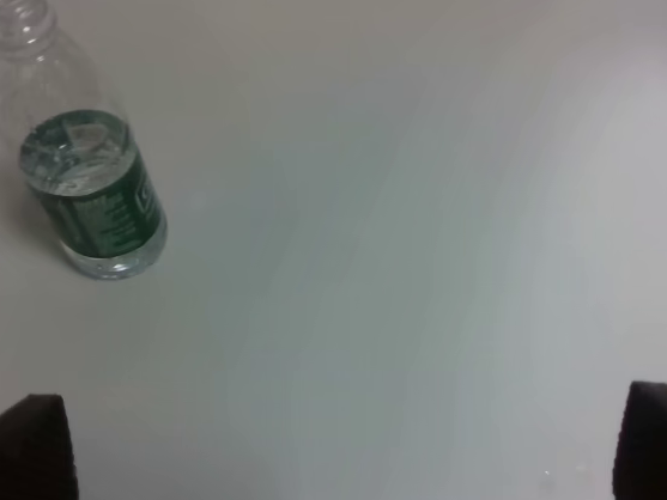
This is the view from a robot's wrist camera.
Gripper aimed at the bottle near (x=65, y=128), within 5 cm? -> no
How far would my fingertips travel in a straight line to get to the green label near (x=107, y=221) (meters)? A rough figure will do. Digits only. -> 0.28
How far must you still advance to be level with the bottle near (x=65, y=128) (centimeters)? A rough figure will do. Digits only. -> 23
